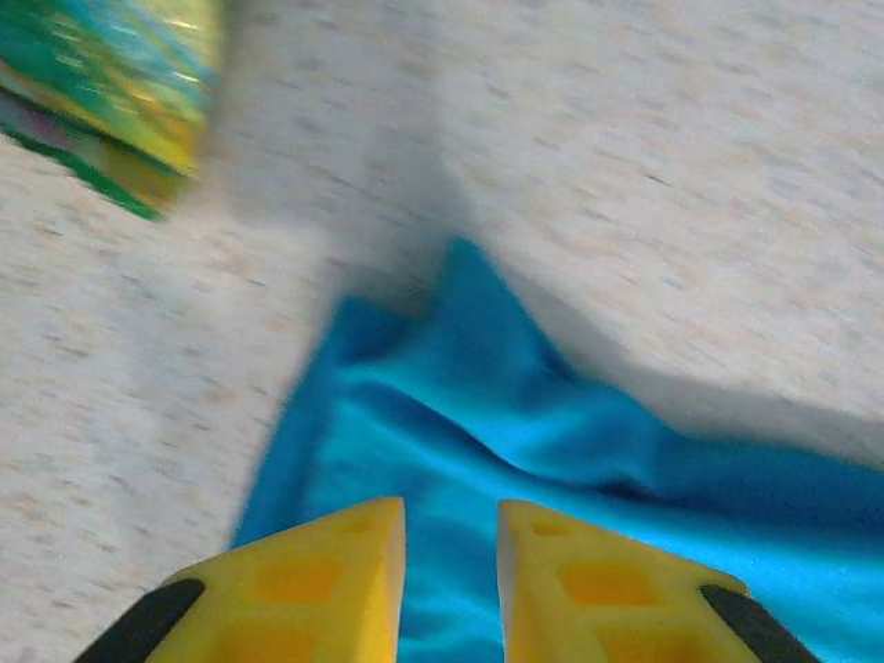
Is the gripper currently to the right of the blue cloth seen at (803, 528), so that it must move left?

no

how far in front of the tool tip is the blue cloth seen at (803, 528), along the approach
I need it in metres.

Still 0.047 m.

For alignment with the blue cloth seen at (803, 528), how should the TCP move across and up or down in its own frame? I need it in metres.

The gripper should go 0.104 m right and 0.050 m down.

